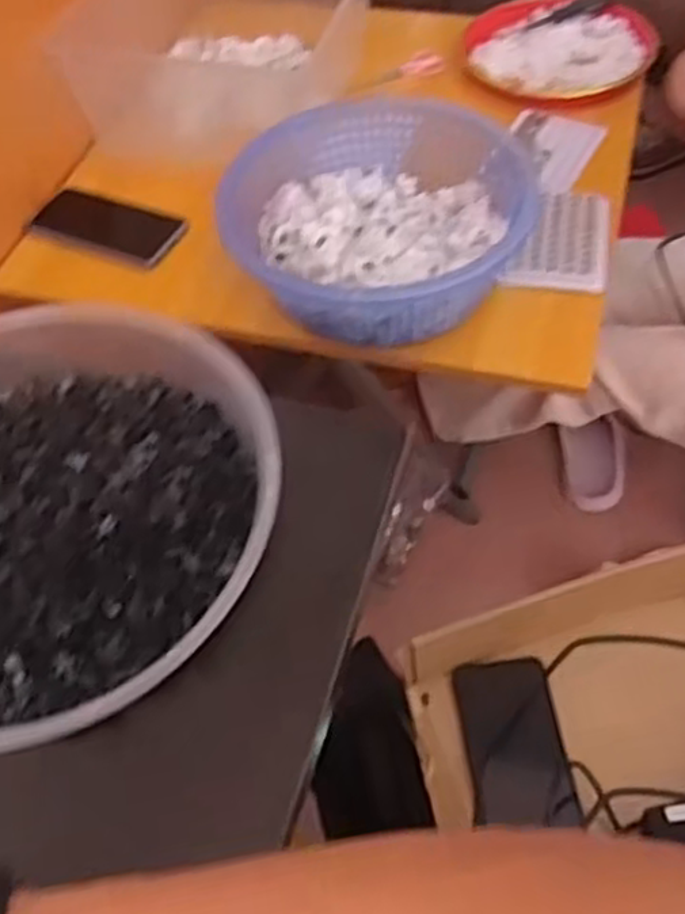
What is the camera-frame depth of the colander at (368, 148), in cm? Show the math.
Edge pixels: (214, 205), (541, 205)
True span across the view ~ 30.4 cm
Span in pixels = 541 - 214 = 327 px
Focal length ~ 940 px
Distance from the camera = focal length * true span / span in pixels = 940 * 30.4 / 327 = 87.4 cm
